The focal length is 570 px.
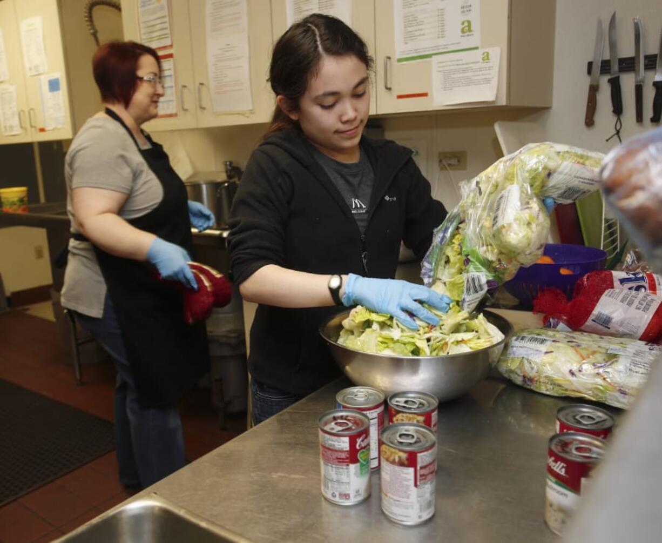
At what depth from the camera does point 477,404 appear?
0.99 m

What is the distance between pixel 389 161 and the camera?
51.1 inches

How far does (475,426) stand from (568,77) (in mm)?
1456

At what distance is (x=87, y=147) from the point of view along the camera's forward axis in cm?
167

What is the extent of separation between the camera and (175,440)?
6.43 feet

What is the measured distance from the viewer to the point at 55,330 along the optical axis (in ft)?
13.1

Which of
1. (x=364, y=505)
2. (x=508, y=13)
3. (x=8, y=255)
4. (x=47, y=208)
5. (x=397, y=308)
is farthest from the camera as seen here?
(x=8, y=255)

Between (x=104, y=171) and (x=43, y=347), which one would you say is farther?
(x=43, y=347)

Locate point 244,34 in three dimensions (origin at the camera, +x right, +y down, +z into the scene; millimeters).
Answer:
(-352, -961, 2301)

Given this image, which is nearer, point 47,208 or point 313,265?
point 313,265

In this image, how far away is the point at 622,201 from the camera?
11.4 inches

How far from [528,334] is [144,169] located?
127 cm

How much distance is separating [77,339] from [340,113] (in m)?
2.53

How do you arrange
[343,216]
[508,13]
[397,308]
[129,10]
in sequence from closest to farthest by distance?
[397,308]
[343,216]
[508,13]
[129,10]

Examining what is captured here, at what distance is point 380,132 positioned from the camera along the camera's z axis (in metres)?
2.33

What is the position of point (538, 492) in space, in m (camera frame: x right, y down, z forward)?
(0.27, 0.29, 0.73)

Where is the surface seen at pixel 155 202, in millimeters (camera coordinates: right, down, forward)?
(-563, -220, 1819)

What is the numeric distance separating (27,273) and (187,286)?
11.3ft

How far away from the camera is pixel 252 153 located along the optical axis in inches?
47.8

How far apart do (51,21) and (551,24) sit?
2695 mm

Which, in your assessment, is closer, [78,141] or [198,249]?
[78,141]

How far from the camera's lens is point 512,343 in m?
1.04

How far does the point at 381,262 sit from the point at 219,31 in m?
1.58
